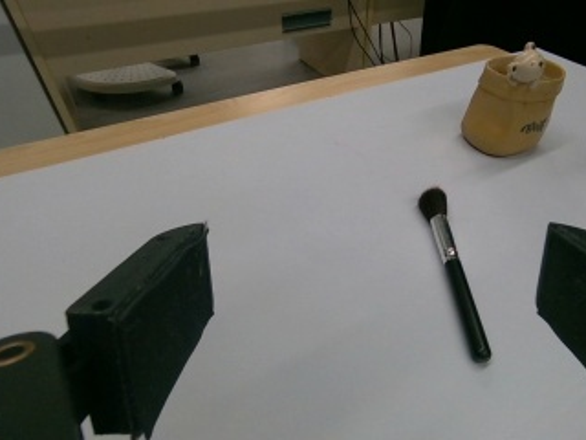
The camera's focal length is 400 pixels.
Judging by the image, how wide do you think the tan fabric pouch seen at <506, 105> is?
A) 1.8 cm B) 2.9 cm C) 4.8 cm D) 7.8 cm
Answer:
D
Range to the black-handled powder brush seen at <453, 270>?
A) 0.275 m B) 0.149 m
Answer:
A
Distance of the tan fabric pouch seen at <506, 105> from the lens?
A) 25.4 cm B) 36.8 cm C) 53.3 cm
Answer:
B
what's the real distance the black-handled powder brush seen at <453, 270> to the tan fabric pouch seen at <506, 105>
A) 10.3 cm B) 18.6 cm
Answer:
B
